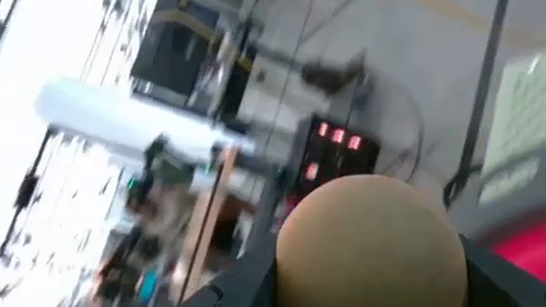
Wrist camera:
How far off is the surface at (28, 197) from whoever took this picture? ~3.28 metres
Of the surface at (483, 124) and the brownish-green oval fruit at pixel (370, 277), which sits deeper in the scene? the surface at (483, 124)
Need depth of the surface at (12, 273) from the camera. ~3.29 metres
Is the surface at (268, 130) less than 7.1 metres away from where the picture was taken? yes
checking depth order, the surface at (211, 71) or the surface at (268, 101) nearer the camera? the surface at (211, 71)
